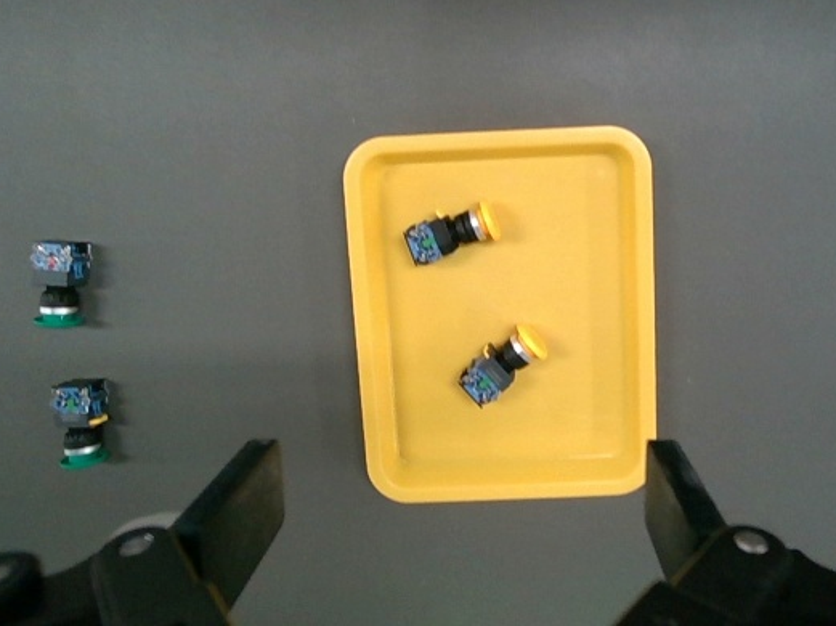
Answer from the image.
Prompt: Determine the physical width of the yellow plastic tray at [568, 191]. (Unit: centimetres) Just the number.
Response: 26.4

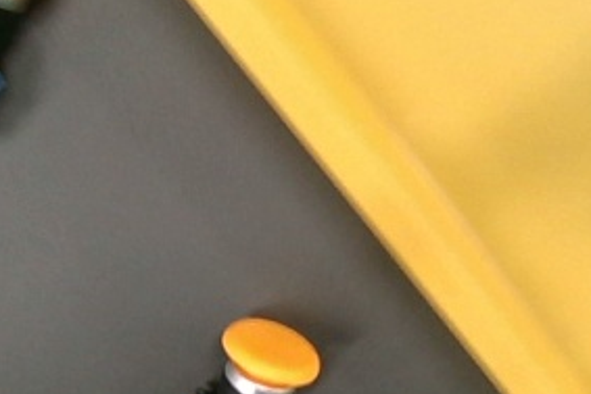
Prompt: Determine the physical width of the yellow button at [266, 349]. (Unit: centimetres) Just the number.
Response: 3.7

